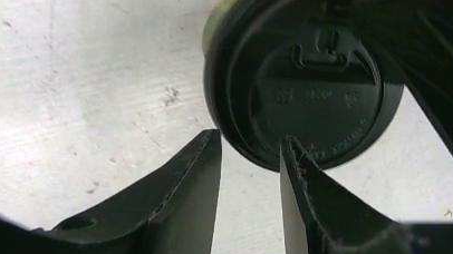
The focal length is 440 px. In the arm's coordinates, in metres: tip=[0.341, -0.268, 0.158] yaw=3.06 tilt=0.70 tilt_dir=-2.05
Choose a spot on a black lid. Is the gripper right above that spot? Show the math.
Black lid: at (291, 71)
Going straight down, the gripper lands at: (230, 120)
Error right in the picture: about 0.023 m
Error up in the picture: about 0.020 m
Picture right, in the arm's axes = (cos(yaw), sin(yaw)) = (cos(3.06), sin(3.06)) = (-0.997, 0.082)
Picture up, in the arm's axes = (-sin(yaw), cos(yaw)) = (-0.082, -0.997)
Move = error right * picture right + error up * picture up = 0.023 * (-0.997, 0.082) + 0.020 * (-0.082, -0.997) = (-0.025, -0.018) m
New position = tip + move = (0.341, -0.268) + (-0.025, -0.018) = (0.316, -0.286) m
Length of the move = sqrt((-0.025)^2 + (-0.018)^2) = 0.031 m
Lined up (within 0.02 m)? 0.031 >= 0.02, so no
